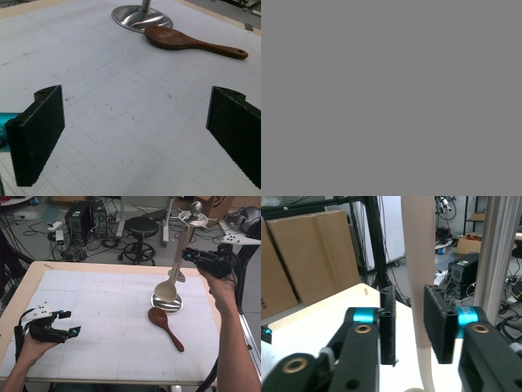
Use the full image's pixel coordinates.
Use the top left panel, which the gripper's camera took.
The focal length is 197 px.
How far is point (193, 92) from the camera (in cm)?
30.3
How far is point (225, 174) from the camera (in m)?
0.212
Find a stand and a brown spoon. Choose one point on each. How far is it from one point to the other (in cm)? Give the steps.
Stand: pixel (142, 17), depth ≈ 45.0 cm
Brown spoon: pixel (191, 42), depth ≈ 39.0 cm
Difference in the image plane ≈ 11.5 cm
Depth difference = 45.0 − 39.0 = 6.0 cm
Distance = √(difference in the image plane² + depth difference²) = √(11.5² + 6.0²) = 13.0 cm
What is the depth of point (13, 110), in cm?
23.4
